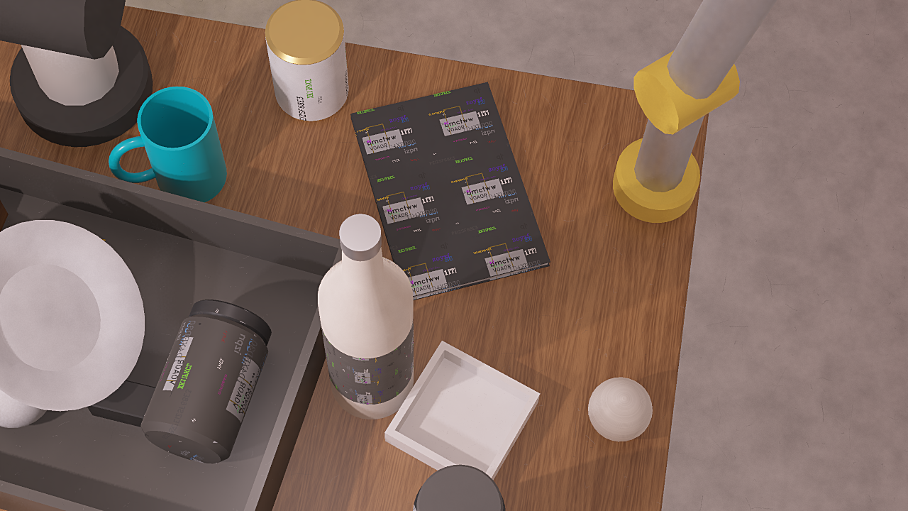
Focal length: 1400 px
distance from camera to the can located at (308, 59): 1.30 m.
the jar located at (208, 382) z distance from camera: 1.19 m.
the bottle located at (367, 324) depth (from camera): 1.09 m.
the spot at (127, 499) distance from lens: 1.23 m.
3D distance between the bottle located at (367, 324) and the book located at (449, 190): 0.30 m.
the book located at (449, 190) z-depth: 1.36 m.
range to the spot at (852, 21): 2.32 m.
